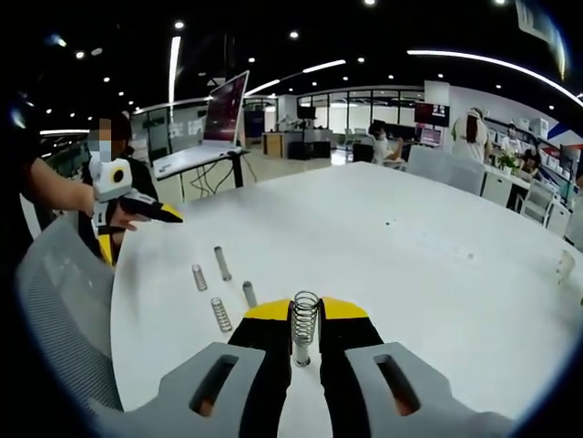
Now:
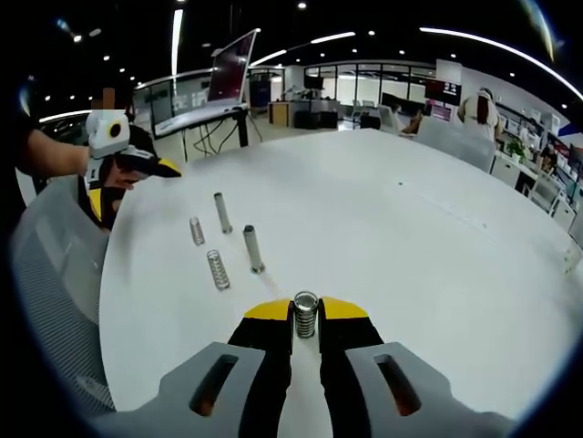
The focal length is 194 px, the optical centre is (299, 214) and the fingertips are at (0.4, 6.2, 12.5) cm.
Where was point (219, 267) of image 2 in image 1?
[222, 312]
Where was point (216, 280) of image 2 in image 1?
[220, 324]
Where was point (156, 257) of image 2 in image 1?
[163, 300]
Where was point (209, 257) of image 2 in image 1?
[212, 304]
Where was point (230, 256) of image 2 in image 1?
[231, 303]
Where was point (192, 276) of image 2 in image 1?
[198, 320]
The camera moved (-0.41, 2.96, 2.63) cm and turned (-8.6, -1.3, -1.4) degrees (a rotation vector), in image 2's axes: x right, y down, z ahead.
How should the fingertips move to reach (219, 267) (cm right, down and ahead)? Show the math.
Same point in image 1: (222, 312)
Lens distortion: too large to triangulate
Estimated depth ≈ 19.7 cm
Right of the camera ≈ -8.8 cm
Down from the camera ≈ 5.9 cm
Offset = (right, down, depth) - fingertips = (-8.8, 5.9, 19.7) - (0.4, 6.2, 12.5) = (-9.2, -0.3, 7.2) cm
Between the fingers? no
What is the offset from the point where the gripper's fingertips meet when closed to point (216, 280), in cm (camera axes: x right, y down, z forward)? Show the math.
Same point in image 1: (220, 324)
Lens distortion: too large to triangulate
Estimated depth ≈ 18.6 cm
Right of the camera ≈ -8.9 cm
Down from the camera ≈ 7.1 cm
Offset = (right, down, depth) - fingertips = (-8.9, 7.1, 18.6) - (0.4, 6.2, 12.5) = (-9.3, 0.9, 6.1) cm
Between the fingers? no
